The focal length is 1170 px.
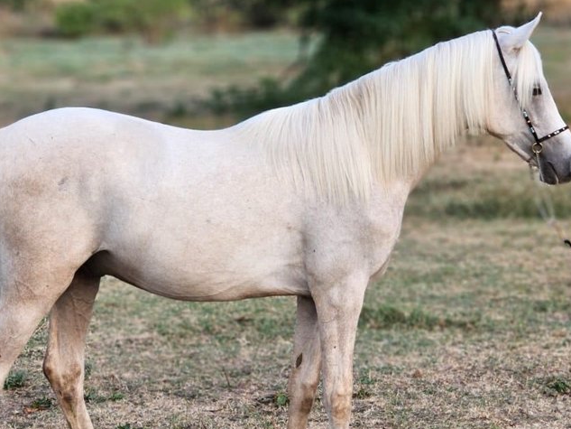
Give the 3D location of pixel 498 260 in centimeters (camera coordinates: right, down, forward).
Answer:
(178, 39, 979)

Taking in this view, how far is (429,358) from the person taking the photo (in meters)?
7.25

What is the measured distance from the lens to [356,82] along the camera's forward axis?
4.98 m

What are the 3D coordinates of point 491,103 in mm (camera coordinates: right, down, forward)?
(851, -458, 4889)

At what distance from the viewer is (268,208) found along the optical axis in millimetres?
4850

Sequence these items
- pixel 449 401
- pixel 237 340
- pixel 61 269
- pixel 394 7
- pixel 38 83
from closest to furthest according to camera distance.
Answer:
pixel 61 269, pixel 449 401, pixel 237 340, pixel 394 7, pixel 38 83

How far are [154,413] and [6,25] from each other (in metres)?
39.0

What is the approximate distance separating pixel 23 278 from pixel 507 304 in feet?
15.0

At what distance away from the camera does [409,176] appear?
494 cm

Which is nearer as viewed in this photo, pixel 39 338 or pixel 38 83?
pixel 39 338

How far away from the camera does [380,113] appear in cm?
489

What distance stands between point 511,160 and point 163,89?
33.1 feet

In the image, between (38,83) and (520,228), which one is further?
(38,83)

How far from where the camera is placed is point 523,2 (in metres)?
19.0

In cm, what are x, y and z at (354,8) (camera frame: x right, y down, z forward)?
(92, -276, 1589)

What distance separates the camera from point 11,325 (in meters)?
4.79

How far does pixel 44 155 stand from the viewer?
4.79 metres

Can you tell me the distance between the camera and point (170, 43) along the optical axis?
38743 mm

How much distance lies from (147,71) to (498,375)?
2170cm

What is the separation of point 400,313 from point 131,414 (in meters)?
2.40

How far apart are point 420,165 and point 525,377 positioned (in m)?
2.42

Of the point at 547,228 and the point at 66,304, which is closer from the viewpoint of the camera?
the point at 66,304

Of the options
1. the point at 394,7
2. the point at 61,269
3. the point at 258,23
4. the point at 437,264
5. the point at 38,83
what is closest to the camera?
the point at 61,269
